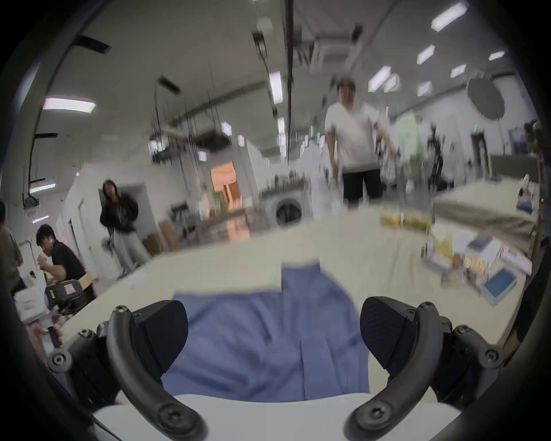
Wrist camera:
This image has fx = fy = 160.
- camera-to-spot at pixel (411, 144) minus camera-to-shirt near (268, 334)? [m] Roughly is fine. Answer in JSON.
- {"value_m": 3.2}
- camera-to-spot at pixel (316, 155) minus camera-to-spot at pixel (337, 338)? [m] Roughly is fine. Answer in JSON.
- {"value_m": 7.6}
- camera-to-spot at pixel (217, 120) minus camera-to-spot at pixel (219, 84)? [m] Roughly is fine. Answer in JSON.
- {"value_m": 2.7}
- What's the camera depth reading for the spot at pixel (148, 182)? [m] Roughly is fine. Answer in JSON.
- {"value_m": 4.5}
